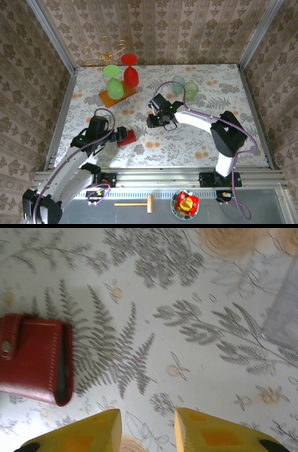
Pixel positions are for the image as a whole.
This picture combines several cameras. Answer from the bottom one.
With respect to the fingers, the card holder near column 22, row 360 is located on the left.
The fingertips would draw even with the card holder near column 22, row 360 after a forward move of 9 centimeters.
